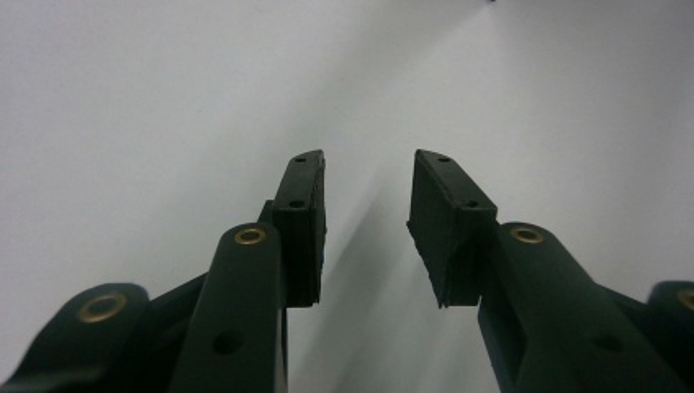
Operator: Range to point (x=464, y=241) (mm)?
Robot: 80mm or so.
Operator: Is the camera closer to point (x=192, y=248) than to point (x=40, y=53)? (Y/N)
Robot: Y
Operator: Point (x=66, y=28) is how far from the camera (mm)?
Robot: Maybe 169mm.
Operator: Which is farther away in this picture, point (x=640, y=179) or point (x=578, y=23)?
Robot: That's point (x=578, y=23).
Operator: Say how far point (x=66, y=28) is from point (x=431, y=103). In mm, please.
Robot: Roughly 176mm.
